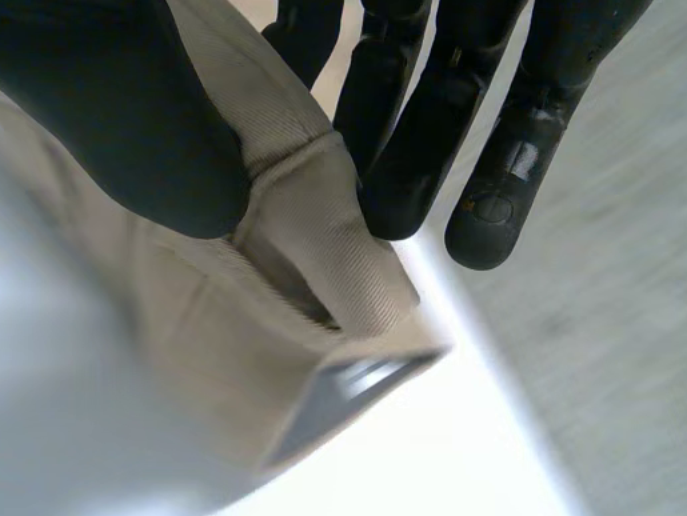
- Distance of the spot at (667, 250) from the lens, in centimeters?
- It's 50.3 centimeters away.
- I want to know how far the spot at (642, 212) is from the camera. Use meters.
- Maybe 0.514 meters.
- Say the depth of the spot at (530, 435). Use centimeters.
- Maybe 54.0 centimeters.
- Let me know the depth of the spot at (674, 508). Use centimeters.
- 49.7 centimeters or so.
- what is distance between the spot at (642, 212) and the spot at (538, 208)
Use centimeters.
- approx 9.5 centimeters
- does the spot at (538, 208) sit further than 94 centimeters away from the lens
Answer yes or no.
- no
